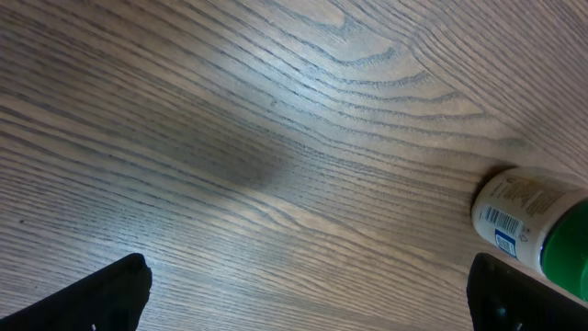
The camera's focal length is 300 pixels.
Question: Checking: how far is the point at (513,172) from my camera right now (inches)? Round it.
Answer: 9

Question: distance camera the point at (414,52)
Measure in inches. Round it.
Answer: 8

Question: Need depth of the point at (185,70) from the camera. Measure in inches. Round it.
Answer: 7

